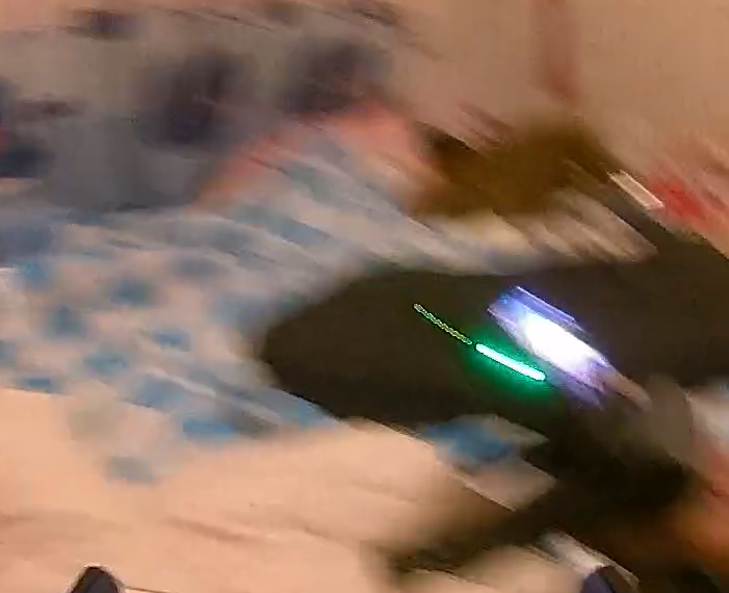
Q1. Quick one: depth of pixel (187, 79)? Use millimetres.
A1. 1226 mm or so.

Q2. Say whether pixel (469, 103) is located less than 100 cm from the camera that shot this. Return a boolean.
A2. False

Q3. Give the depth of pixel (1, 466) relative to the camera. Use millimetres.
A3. Around 566 mm.

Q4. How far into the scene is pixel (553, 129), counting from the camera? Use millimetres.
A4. Looks like 1436 mm.

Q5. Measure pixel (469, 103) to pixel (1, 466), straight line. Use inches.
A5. They're about 60.9 in apart.

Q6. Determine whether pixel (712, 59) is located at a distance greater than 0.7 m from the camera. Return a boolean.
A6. True

